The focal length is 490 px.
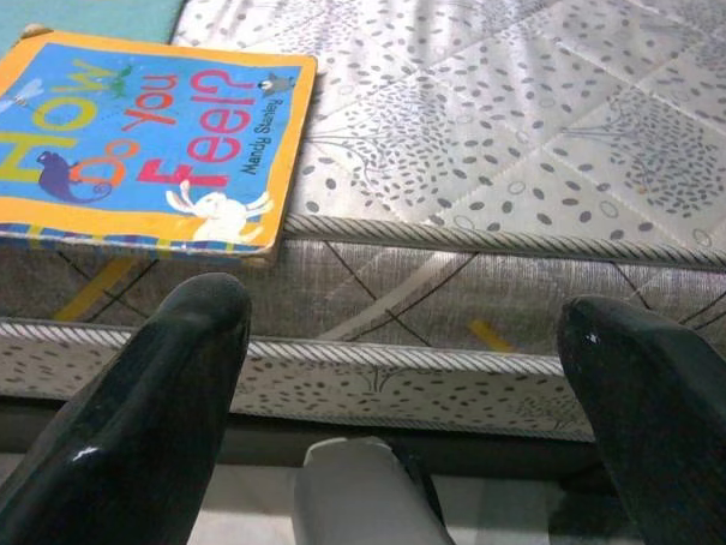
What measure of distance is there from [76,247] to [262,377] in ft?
0.45

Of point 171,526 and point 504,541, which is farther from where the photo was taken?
point 504,541

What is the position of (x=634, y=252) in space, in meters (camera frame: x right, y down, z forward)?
(0.137, -0.010, 0.240)

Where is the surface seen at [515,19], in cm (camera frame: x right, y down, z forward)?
(11.4, -18.8, 35.9)

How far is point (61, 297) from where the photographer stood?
0.25 meters

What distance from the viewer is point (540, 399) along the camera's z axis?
0.30 m

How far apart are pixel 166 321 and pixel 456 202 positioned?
0.20 metres

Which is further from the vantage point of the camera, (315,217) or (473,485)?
(473,485)

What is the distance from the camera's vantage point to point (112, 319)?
261 mm

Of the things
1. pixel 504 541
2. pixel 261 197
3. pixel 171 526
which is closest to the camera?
pixel 171 526

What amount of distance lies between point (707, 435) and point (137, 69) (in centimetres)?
33.2

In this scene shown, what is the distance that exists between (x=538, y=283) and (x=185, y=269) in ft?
0.56

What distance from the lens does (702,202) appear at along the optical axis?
0.847ft

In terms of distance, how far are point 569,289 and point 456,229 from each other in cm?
6.4

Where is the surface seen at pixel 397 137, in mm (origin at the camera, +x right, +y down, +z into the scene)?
(21, -78, 281)

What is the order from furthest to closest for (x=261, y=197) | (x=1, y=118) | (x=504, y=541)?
(x=504, y=541), (x=1, y=118), (x=261, y=197)

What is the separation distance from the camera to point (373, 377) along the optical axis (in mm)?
298

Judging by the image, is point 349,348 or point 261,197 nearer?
point 261,197

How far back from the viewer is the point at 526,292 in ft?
0.79

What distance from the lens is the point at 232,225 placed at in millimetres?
225

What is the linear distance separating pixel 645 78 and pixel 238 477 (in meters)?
0.54

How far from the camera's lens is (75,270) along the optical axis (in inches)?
9.38

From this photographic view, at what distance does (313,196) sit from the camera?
0.840 ft
